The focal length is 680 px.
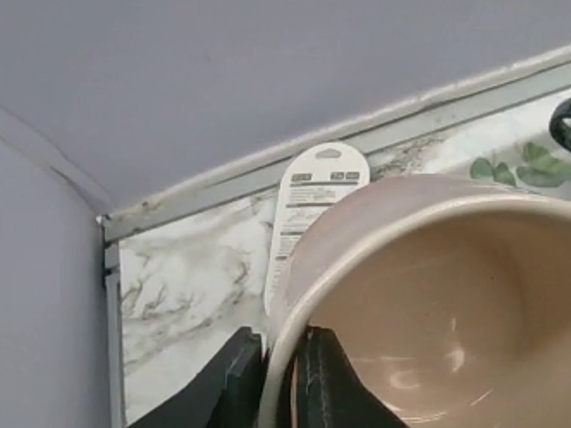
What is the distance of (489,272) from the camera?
196 mm

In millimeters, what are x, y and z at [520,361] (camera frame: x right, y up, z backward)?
(68, -43, -189)

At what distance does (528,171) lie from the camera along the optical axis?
51.1 centimetres

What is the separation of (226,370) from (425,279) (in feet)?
0.34

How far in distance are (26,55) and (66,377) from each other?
255 millimetres

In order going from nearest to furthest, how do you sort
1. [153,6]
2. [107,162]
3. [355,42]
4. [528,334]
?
[528,334], [153,6], [355,42], [107,162]

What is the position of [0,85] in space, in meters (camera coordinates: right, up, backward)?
(-0.213, 0.096, -0.521)

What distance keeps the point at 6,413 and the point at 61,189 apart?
219 mm

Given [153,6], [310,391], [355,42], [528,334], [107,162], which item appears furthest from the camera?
[107,162]

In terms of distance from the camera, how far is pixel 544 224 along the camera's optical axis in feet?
0.49

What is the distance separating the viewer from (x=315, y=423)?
8.9 cm

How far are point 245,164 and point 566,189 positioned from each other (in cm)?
28.1

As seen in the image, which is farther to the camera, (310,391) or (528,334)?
(528,334)

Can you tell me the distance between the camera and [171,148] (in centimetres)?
61.0

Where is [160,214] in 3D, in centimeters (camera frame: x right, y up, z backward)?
(-11.8, -0.1, -64.9)

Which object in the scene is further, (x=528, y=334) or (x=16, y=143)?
(x=16, y=143)

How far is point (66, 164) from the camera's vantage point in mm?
609

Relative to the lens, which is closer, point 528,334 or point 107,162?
point 528,334

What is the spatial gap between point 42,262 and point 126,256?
8.1cm

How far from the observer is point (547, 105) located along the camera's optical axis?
53.4 centimetres

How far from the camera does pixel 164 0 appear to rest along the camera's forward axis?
47.0 cm

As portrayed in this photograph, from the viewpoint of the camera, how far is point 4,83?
1.703 feet

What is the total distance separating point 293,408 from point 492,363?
9.3cm
